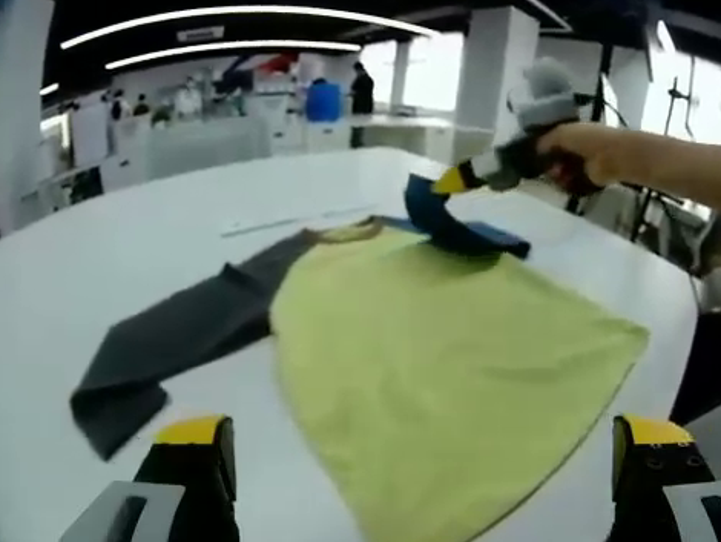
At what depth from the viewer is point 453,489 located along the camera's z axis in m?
0.163

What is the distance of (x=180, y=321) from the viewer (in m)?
0.301

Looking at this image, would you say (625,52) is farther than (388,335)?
Yes

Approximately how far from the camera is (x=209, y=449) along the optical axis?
0.083 meters

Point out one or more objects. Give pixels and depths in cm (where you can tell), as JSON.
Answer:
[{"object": "shirt", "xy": [439, 367], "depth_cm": 25.5}, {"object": "desk", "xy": [40, 306]}]

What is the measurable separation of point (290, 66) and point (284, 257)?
6.402m

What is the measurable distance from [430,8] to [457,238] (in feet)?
18.630

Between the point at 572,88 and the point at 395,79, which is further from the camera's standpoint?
the point at 395,79

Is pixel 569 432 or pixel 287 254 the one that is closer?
pixel 569 432

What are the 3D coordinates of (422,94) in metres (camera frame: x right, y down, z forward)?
(0.985, -3.175, 5.177)

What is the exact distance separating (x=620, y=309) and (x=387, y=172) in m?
0.677

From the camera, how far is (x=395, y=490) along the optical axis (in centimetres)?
16.6

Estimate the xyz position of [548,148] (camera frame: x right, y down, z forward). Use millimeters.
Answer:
(170, -118, 253)

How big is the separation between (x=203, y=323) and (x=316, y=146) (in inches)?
91.56

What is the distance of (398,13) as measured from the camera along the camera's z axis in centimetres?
443.1

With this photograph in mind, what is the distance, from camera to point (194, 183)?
2.595 feet

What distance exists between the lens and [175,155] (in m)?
0.935

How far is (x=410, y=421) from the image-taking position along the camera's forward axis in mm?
211
